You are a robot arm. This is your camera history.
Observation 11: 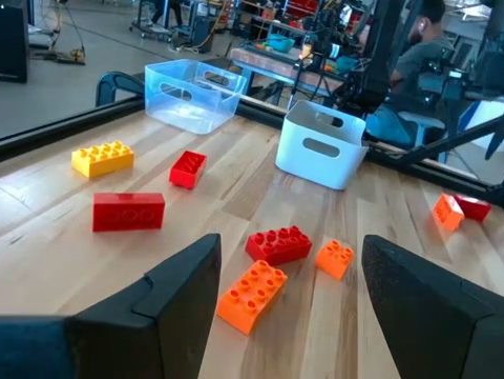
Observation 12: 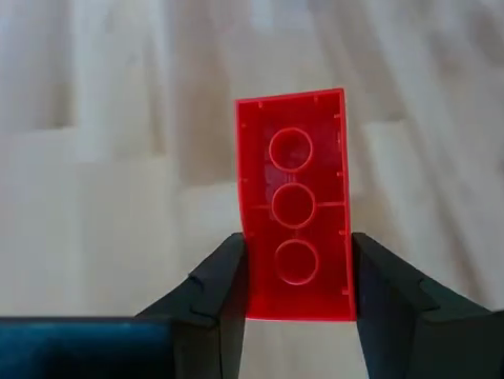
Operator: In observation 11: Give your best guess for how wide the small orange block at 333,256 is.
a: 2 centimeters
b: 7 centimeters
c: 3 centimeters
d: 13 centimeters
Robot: c
